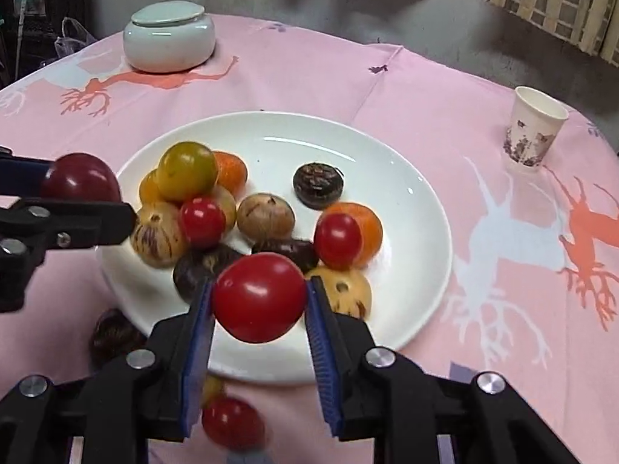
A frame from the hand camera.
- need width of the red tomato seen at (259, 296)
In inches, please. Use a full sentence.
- For the red tomato seen at (259, 296), the width is 1.2 inches.
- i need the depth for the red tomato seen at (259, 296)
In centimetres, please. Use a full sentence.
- The depth of the red tomato seen at (259, 296) is 10.7 centimetres.
